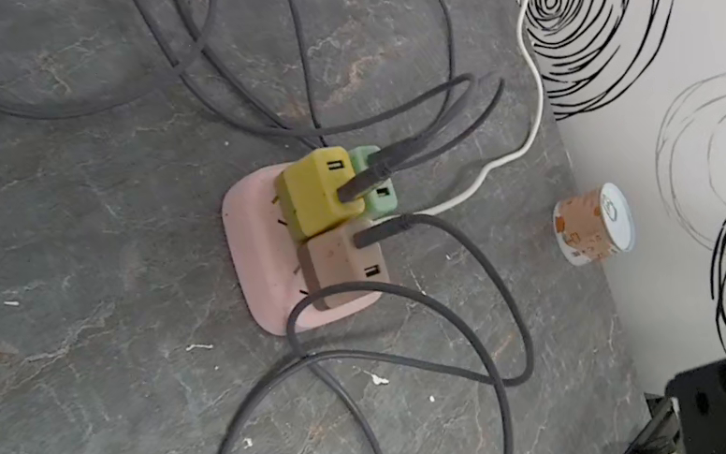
Query: How distant is the spot at pixel <6, 170> from the spot at pixel <149, 170>? Report lengths in mm. Roughly is fine. Format: JSON
Result: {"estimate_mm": 69}
Query: closest to cam between the spot at pixel <194, 68> and the spot at pixel <6, 170>? Format: JSON
Result: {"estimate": "spot at pixel <6, 170>"}
Query: Along the viewing direction, how far away is the spot at pixel <70, 68>? Report lengths in mm. Roughly is fine. Format: JSON
Result: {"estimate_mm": 369}
Query: In this picture, how far from the camera is the spot at pixel <1, 86>? Report lengths in mm. Roughly is fine. Format: JSON
Result: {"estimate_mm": 343}
Query: Which one is closer to the lens, the spot at pixel <570, 215> or the spot at pixel <149, 170>, in this image? Format: JSON
Result: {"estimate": "spot at pixel <149, 170>"}
Query: Guess how far the spot at pixel <170, 426> is from the lens. Report lengths in mm. Roughly is fine. Format: JSON
Result: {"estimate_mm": 349}
Query: Compute the norm of the vector from the spot at pixel <70, 68> to the spot at pixel <1, 86>. Report lengths in mm. Roughly is fine. Format: JSON
Result: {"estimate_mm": 36}
